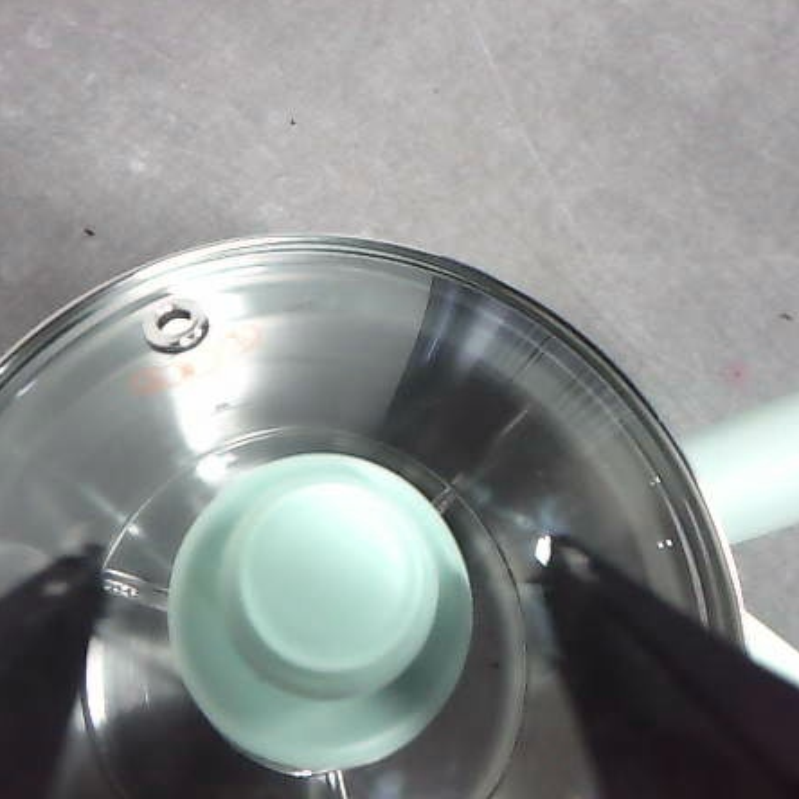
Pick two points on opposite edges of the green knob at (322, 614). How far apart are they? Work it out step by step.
Real size ~ 4.8 cm
Edge pixels: (168, 614), (472, 614)
Apparent size = 472 - 168 = 304 px
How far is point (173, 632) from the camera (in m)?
0.130
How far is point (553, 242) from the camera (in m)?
0.353
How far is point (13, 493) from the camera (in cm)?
16.4
